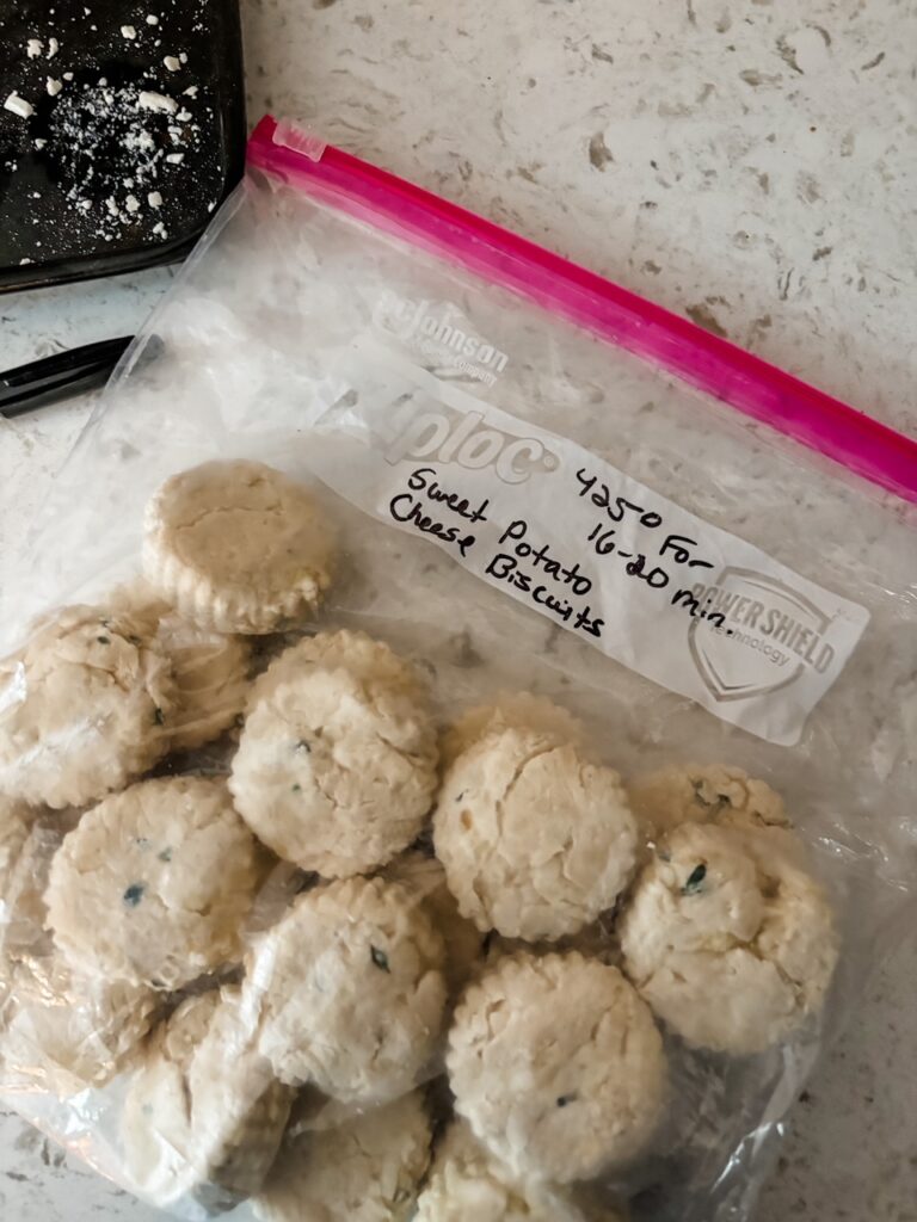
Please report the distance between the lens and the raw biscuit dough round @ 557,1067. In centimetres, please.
37.8
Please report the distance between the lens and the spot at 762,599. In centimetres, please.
43.7
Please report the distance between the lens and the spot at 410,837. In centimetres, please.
40.0
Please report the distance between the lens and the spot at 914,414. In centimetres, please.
46.9
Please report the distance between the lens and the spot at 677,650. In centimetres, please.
43.5
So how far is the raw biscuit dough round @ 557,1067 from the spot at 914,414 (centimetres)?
21.5
